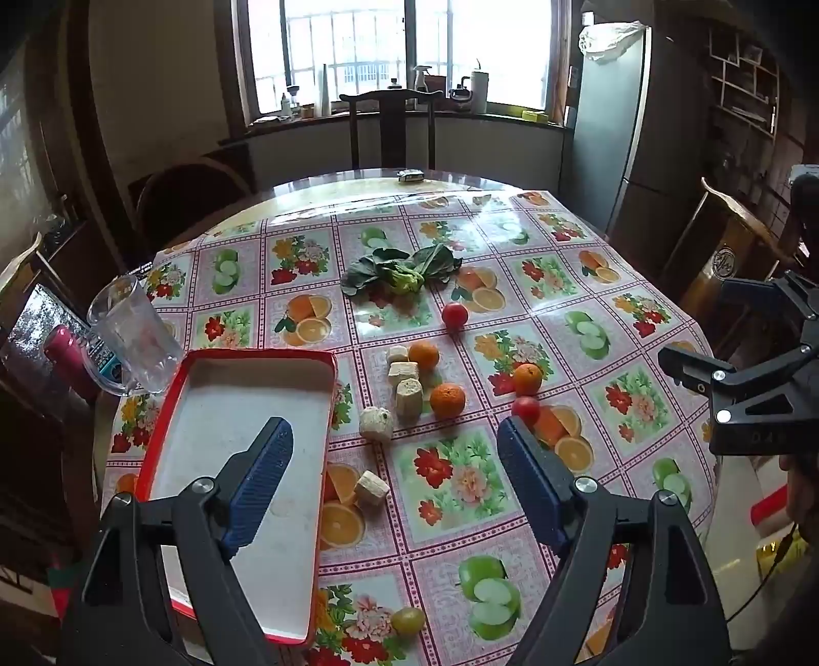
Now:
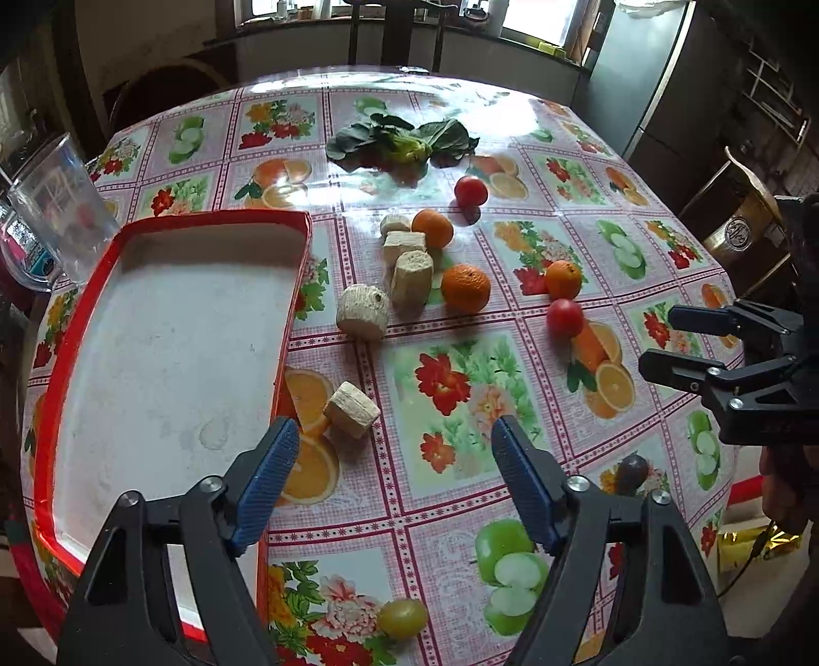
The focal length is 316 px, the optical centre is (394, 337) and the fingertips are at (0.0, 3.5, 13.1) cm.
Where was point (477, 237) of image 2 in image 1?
[460, 353]
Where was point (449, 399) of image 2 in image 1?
[437, 478]
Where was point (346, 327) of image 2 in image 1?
[366, 435]
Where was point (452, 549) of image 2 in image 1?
[442, 576]
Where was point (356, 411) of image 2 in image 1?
[374, 489]
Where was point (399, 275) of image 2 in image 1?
[399, 398]
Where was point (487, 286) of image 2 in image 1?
[462, 397]
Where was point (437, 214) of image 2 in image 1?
[428, 343]
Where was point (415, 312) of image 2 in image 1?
[413, 420]
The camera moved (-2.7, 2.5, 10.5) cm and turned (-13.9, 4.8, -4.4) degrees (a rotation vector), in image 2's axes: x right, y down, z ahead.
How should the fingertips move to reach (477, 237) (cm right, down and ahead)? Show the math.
In image 1: (460, 353)
Lens distortion: too large to triangulate
Estimated depth: about 27.4 cm
Right of the camera: about 7.7 cm
Down from the camera: about -9.2 cm
From the fingertips = (right, down, depth) - fingertips = (7.7, -9.2, 27.4) - (0.0, 3.5, 13.1) = (7.7, -12.7, 14.3) cm
If I closed now, would that point be between the fingertips? no
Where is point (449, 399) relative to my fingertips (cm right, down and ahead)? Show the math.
In image 1: (437, 478)
Lens distortion: small
Without the rotation = (437, 478) rotated by (13.9, -4.8, 4.4) degrees = (401, 395)
Shift in x = 401 - 449 = -48 px
Pixels from centre = 401 - 394 = 7 px
Depth = (focal length * move right - pixels from centre * move ahead) / shift = (316 * (-2.7) - 7 * 10.5) / (-48) = (-853.2 - 73.5) / (-48) = -926.7 / (-48) = 19.3 cm
Right of the camera = (x - centre x) * depth / focal length = (449 - 394) * 19.3 / 316 = 3.4 cm
Down from the camera = (y - centre y) * depth / focal length = (399 - 337) * 19.3 / 316 = 3.8 cm
From the fingertips = (right, down, depth) - fingertips = (3.4, 3.8, 19.3) - (0.0, 3.5, 13.1) = (3.4, 0.3, 6.2) cm
If I closed now, would that point be between the fingertips? no
